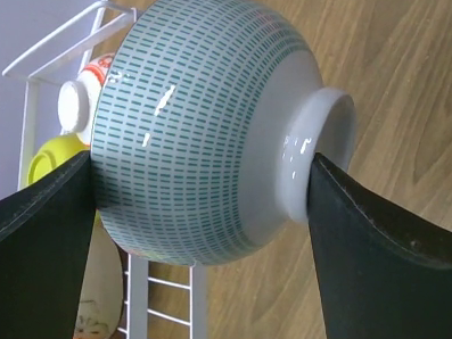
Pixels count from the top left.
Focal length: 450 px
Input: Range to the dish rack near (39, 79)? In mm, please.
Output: About 530 millimeters
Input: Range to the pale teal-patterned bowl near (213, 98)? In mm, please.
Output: About 129 millimeters
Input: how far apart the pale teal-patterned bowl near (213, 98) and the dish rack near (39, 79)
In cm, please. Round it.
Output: About 46 centimeters
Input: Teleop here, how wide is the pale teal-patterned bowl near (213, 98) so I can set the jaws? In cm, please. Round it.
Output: About 7 centimeters
